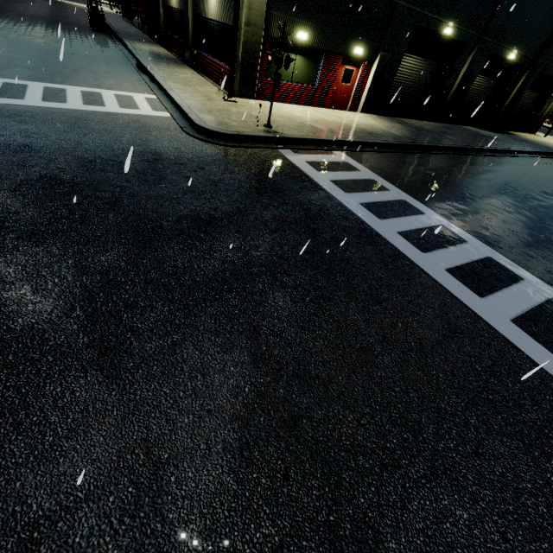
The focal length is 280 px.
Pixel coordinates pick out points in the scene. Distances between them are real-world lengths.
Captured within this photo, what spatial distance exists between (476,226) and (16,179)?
35.7ft

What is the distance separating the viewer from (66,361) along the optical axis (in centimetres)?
292

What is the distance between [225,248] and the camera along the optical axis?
192 inches

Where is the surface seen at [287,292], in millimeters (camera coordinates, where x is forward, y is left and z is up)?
(4355, -170, -252)

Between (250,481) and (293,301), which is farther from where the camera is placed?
(293,301)

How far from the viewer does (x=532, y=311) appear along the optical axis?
5.30 meters

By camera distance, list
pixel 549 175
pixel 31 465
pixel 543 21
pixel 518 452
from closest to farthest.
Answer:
pixel 31 465 < pixel 518 452 < pixel 549 175 < pixel 543 21

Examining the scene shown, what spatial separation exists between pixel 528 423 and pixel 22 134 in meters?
11.0

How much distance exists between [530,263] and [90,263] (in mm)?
9418

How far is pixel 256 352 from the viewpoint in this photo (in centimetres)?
346

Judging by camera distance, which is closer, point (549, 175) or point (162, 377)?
point (162, 377)

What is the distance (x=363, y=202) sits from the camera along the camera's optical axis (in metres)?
7.55

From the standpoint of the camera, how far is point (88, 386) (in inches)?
110

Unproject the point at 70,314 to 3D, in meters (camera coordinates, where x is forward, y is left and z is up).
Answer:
(3.34, 2.49, -0.45)

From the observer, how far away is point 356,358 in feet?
12.1

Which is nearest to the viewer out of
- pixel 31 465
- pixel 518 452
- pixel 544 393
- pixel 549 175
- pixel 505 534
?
pixel 31 465

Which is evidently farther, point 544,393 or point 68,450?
point 544,393

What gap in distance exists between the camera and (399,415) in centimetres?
321

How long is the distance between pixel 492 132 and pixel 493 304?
25.1 m

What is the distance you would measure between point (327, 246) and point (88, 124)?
763 centimetres

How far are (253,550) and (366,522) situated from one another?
1.00m

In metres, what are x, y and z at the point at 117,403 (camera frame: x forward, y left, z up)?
(2.72, 1.57, -1.25)

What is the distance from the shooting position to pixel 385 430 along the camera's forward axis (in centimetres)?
304
